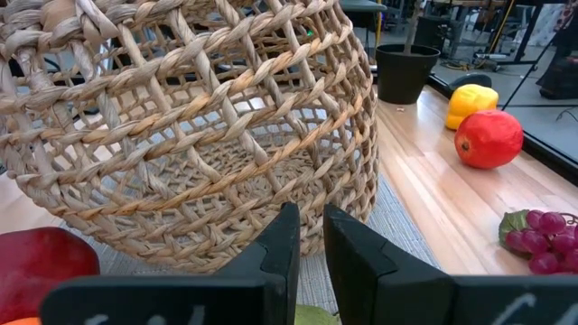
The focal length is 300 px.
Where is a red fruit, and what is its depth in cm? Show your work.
Position in the image: (489, 139)
Opposite edges: (489, 110), (489, 168)
Size in pixels = 168 − 110 = 58 px
True size ≈ 7.3 cm
Depth = focal length × true size / size in pixels = 300 × 7.3 / 58 = 37.8 cm
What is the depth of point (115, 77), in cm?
11.2
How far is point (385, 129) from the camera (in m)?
0.483
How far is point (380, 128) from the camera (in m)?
0.486
